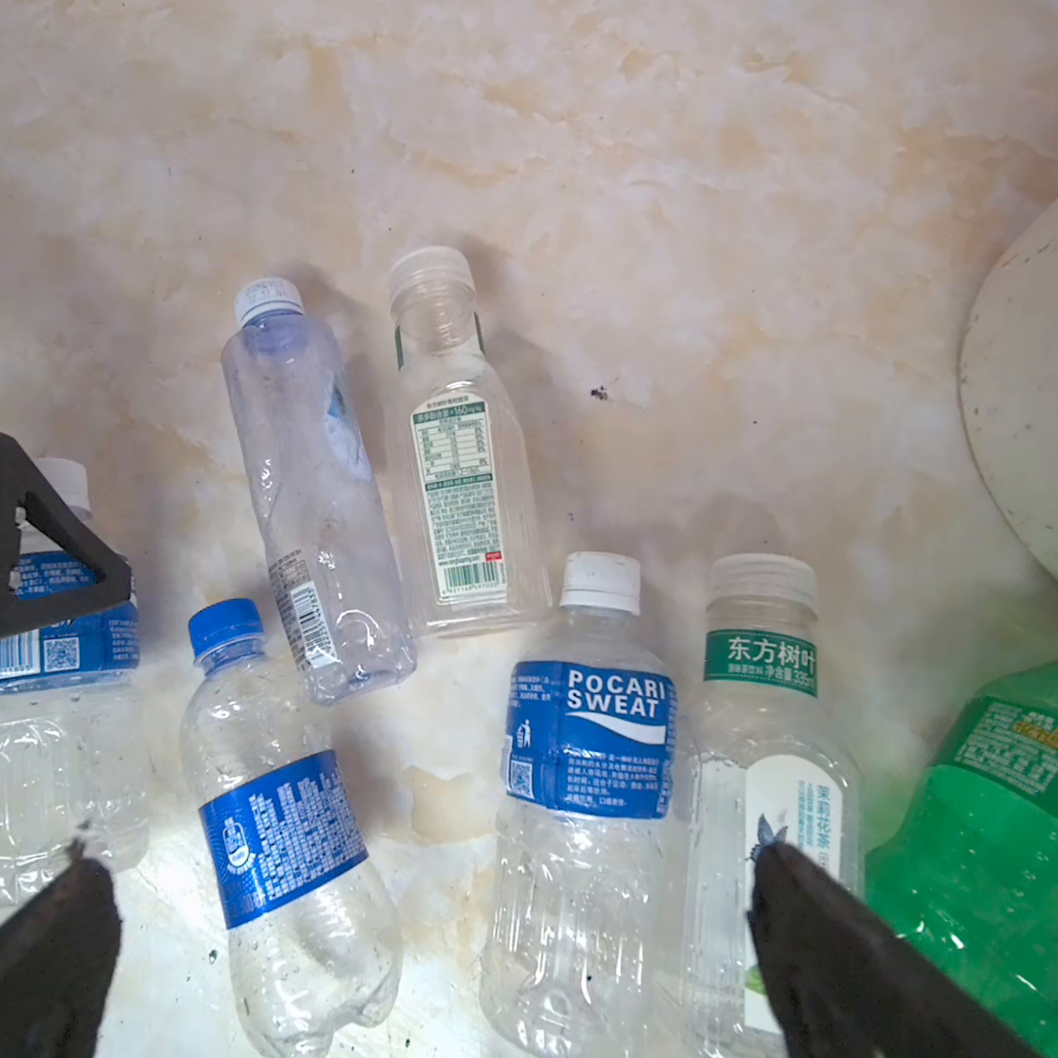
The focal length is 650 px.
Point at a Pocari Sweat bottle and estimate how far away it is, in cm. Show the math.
Pixel: (566, 988)
Edge pixels: (504, 803), (662, 818)
Size in the image = √((662 - 504)² + (818 - 803)²) = 159 px
Physical size ≈ 5.5 cm
Distance = focal length · physical size / size in the image = 650 · 5.5 / 159 = 22.5 cm
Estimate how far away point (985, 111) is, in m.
0.330
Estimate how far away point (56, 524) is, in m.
0.241
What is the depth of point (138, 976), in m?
0.284
